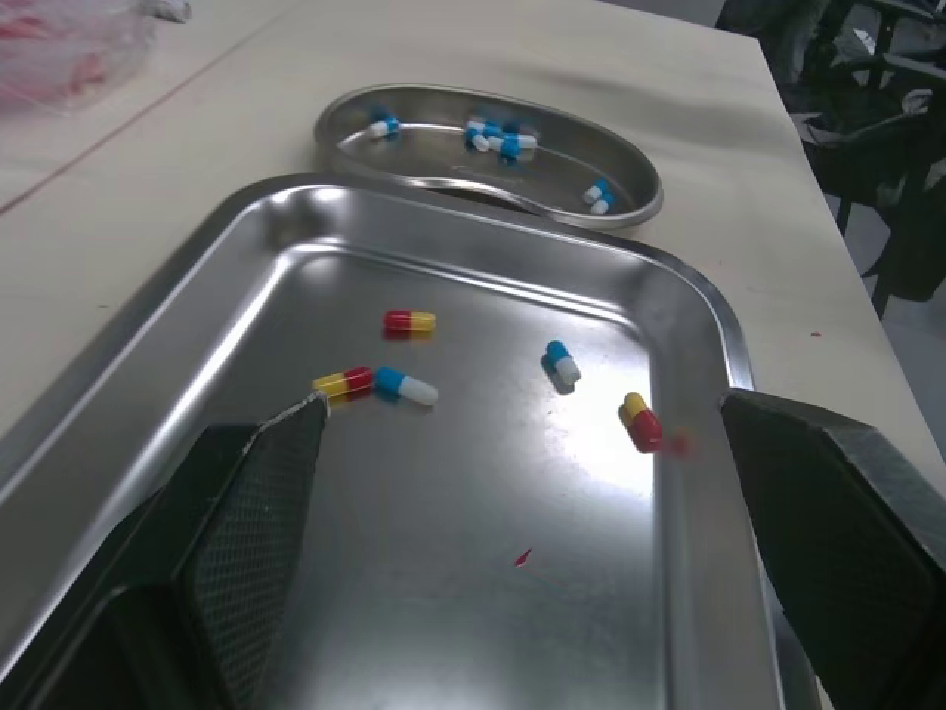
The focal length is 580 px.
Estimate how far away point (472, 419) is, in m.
0.20
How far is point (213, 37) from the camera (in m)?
0.40
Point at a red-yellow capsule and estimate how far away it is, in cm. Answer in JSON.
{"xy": [411, 320], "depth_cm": 22.7}
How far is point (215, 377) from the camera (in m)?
0.20
